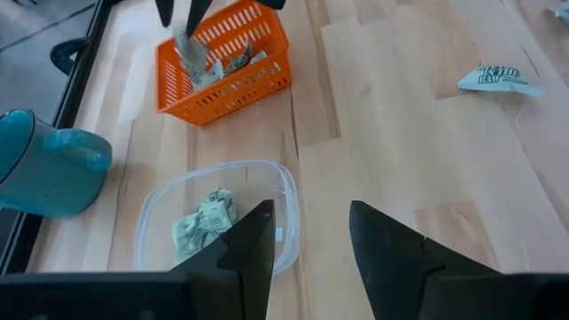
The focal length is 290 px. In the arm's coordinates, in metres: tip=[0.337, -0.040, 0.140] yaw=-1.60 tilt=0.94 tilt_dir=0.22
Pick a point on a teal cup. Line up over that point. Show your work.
Teal cup: pixel (44, 173)
Going straight down, the gripper lands at: (357, 275)
Offset right in the image ≈ -0.303 m
Offset up in the image ≈ 0.108 m
Image right, in the arm's axes = (cos(yaw), sin(yaw)) = (cos(-1.60), sin(-1.60)) = (-0.029, -1.000)
Image up, in the arm's axes = (-sin(yaw), cos(yaw)) = (1.000, -0.029)
Move = offset right · image right + offset up · image up = -0.303 · (-0.029, -1.000) + 0.108 · (1.000, -0.029) = (0.117, 0.300) m
Target = tip + move = (0.337, -0.040) + (0.117, 0.300) = (0.454, 0.260) m
Length of the move = √(0.117² + 0.300²) = 0.322 m
Already lined up (within 0.02 m)? 0.322 ≥ 0.02, so no
